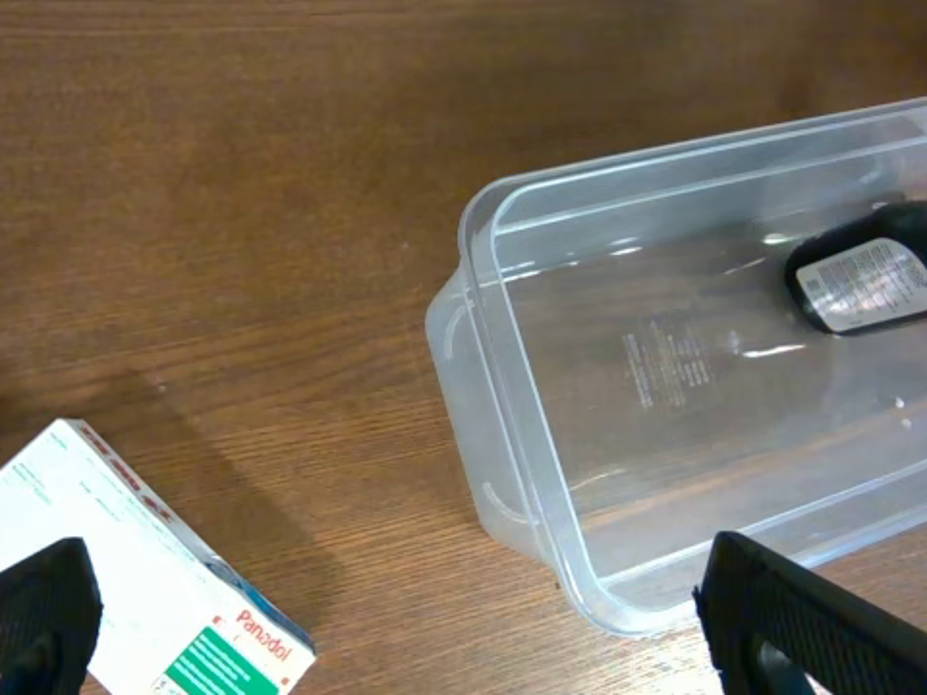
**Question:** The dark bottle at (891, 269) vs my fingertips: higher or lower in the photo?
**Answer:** Higher

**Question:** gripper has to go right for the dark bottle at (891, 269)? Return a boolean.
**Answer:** True

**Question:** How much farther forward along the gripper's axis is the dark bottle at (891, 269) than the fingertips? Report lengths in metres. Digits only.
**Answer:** 0.173

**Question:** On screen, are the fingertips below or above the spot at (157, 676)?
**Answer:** Above

